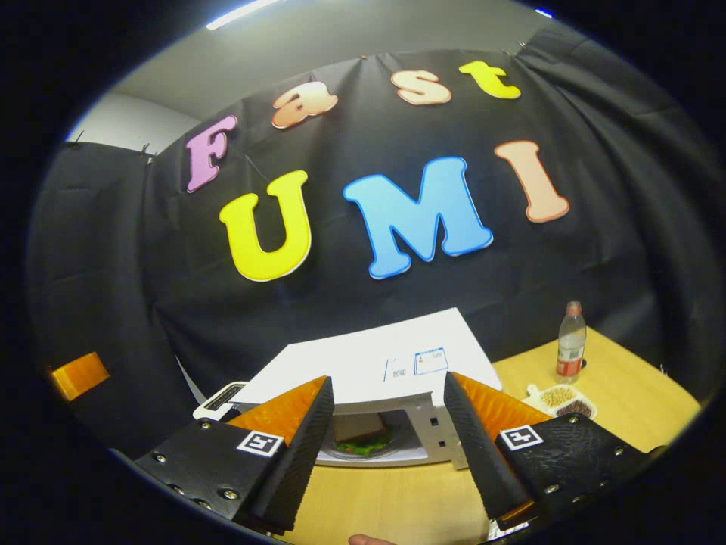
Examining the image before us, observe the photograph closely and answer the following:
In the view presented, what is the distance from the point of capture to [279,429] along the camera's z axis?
0.08 m

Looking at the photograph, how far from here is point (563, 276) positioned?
54.4cm

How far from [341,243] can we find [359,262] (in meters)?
0.07

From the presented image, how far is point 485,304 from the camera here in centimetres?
60.2

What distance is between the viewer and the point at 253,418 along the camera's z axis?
0.298ft

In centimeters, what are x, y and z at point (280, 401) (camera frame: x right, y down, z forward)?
(-4.8, 8.0, 11.2)

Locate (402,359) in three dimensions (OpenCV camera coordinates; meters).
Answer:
(0.061, 0.156, 0.360)

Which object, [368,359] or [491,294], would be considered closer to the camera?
[368,359]

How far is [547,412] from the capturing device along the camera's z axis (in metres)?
0.29

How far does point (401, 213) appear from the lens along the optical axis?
2.020 feet

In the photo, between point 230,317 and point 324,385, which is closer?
point 324,385

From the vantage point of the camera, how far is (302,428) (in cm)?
8.7

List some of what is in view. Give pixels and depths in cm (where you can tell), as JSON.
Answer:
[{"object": "microwave oven", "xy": [381, 362], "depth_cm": 36.6}, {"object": "clear bottle", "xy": [569, 341]}, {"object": "sandwich", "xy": [358, 430], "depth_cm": 38.4}, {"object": "table", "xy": [615, 393]}]

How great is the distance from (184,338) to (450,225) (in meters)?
1.02

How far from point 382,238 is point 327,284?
203 mm

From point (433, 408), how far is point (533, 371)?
0.42m

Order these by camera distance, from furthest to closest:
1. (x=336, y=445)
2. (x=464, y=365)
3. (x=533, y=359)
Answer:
(x=533, y=359) > (x=336, y=445) > (x=464, y=365)

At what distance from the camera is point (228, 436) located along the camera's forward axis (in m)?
0.07
